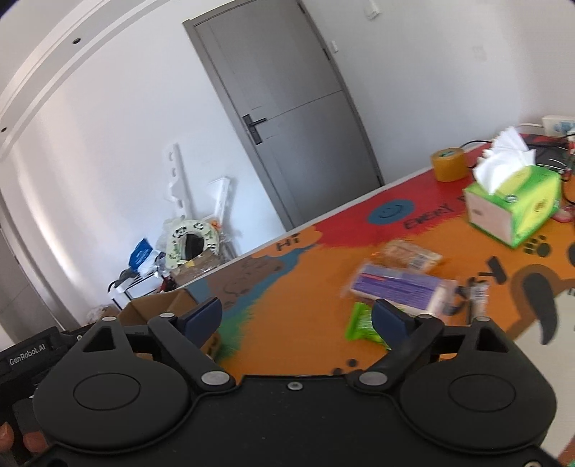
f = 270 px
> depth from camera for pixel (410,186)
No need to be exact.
0.5 m
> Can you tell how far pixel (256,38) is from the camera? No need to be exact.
1.5 m
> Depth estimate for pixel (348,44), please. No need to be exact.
1.3 m
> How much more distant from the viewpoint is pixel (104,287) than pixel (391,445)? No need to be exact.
2.0 m
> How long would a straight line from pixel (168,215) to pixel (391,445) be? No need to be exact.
2.1 m
